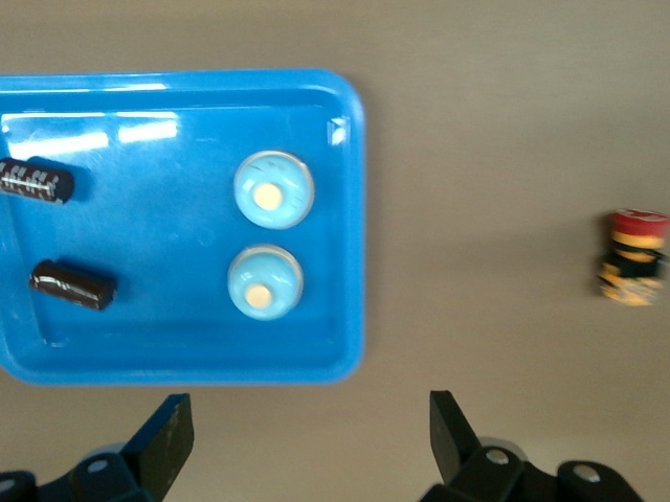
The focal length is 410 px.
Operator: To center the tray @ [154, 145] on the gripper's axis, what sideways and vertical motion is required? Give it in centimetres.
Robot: The offset is 14 cm left and 13 cm up.
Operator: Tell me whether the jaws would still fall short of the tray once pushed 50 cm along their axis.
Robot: no
